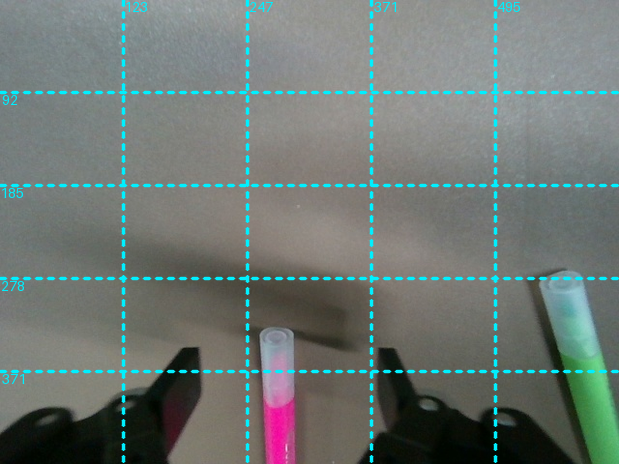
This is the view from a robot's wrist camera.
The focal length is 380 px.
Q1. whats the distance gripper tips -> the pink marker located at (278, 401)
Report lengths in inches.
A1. around 0.9 inches

